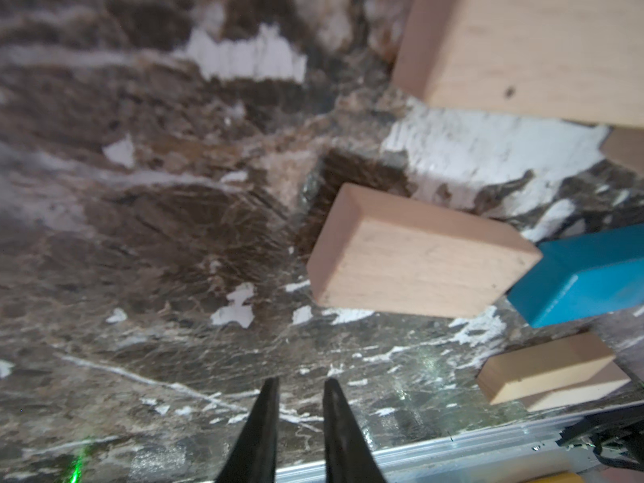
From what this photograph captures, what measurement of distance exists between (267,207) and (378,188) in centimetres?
2.9

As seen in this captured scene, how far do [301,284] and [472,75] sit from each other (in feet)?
0.215

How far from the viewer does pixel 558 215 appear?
95 millimetres

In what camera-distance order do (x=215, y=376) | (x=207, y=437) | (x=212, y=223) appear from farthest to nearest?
(x=207, y=437), (x=215, y=376), (x=212, y=223)

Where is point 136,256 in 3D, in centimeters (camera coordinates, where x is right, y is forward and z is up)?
(-4.9, 6.8, -0.4)

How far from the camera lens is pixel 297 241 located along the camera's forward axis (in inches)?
3.02

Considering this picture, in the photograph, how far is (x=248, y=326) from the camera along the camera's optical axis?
9.6 cm

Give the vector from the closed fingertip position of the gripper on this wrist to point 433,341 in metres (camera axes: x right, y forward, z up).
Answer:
(0.060, 0.037, 0.006)

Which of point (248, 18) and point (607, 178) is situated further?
point (607, 178)

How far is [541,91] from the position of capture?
0.049 m

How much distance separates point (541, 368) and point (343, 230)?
155mm

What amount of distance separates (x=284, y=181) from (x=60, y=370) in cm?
10.3

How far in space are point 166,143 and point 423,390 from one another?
0.182 metres

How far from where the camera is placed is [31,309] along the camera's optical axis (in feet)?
0.231

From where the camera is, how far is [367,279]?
70 millimetres

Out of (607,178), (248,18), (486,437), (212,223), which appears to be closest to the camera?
(248,18)

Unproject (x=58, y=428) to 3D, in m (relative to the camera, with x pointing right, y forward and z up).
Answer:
(-0.119, 0.113, -0.079)

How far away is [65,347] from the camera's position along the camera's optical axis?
82 millimetres

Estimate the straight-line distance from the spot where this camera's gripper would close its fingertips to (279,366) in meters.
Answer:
0.026

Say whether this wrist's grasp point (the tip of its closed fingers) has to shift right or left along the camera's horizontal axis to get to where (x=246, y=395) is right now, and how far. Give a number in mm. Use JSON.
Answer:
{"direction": "left", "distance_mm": 30}

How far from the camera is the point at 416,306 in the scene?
8.3 centimetres

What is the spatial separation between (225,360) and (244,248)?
0.056m

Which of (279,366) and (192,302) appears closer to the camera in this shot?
(192,302)

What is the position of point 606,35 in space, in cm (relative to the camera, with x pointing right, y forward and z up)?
(4.4, 4.6, 3.0)

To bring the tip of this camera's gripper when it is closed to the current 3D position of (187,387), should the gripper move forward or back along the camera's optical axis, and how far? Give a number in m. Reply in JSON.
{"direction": "forward", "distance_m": 0.018}

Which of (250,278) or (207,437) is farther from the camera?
(207,437)

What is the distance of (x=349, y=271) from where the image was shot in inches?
2.61
